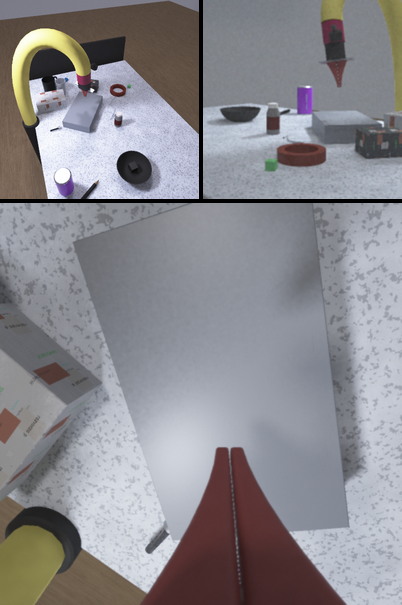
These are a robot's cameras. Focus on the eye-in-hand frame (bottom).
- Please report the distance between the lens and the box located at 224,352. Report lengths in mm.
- About 224mm
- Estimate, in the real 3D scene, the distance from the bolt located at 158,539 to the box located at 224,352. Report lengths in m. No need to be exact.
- About 0.23m
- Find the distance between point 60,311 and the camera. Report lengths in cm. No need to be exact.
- About 29cm
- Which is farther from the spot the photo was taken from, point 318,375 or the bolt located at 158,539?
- The bolt located at 158,539
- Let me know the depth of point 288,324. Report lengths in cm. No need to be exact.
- About 21cm
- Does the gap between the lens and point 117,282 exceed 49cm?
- No
